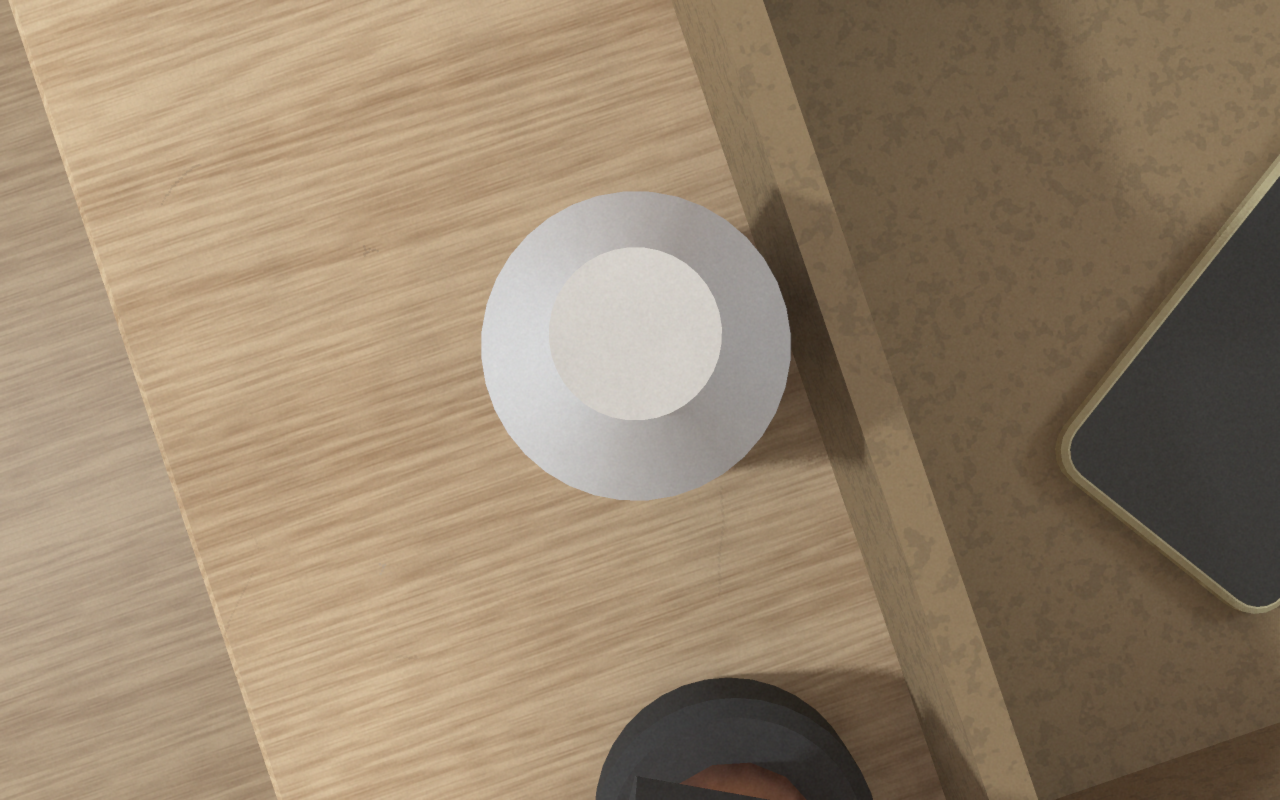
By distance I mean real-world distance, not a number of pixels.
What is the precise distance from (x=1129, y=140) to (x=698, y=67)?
0.12 metres

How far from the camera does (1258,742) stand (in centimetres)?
36.6

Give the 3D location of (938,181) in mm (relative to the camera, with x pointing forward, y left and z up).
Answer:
(377, -81, 59)

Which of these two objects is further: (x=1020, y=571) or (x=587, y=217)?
(x=1020, y=571)

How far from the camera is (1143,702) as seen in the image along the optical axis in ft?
1.23

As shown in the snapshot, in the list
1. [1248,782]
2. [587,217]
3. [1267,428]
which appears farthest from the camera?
[1267,428]

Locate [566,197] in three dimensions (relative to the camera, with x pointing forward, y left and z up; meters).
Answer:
(0.380, 0.020, 0.055)

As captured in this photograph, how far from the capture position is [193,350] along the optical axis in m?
0.38

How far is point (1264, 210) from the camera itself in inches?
14.50

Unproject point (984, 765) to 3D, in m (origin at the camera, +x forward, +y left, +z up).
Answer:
(0.303, -0.075, -0.080)

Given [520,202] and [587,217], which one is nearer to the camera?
[587,217]

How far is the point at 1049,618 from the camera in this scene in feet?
1.23

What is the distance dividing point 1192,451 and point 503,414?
19.4 centimetres

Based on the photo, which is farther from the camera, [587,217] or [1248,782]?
[1248,782]

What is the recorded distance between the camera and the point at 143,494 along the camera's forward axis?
984 mm

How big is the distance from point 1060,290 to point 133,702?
0.81 metres

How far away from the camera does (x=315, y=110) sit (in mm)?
380

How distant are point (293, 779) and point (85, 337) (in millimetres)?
692

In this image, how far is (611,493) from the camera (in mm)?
281

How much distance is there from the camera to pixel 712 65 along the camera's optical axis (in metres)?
0.34

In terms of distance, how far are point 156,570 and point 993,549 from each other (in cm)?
75.3

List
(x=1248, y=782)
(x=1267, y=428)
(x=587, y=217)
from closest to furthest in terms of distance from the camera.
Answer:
(x=587, y=217) → (x=1248, y=782) → (x=1267, y=428)

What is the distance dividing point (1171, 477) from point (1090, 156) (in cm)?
8.9
